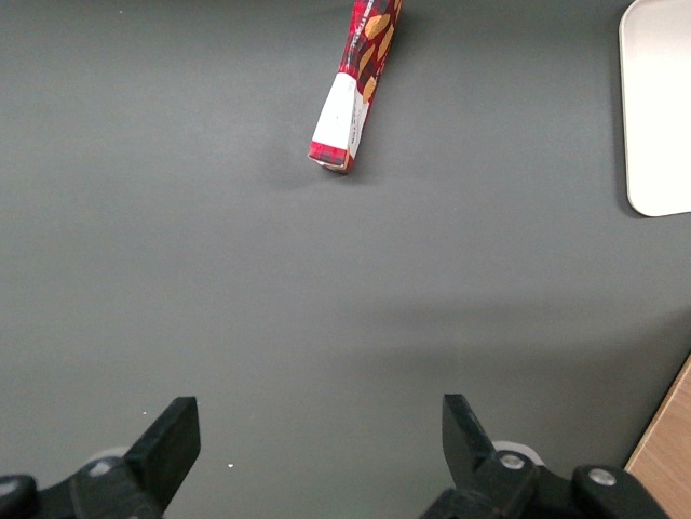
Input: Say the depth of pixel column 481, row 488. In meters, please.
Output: 0.093 meters
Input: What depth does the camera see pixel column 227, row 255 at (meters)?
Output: 0.574 meters
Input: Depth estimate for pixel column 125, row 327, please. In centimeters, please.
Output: 59.5 centimeters
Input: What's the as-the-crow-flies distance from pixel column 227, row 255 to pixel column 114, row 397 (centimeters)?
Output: 27.6 centimeters
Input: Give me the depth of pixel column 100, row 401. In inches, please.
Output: 24.2 inches
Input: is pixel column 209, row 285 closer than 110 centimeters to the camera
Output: yep
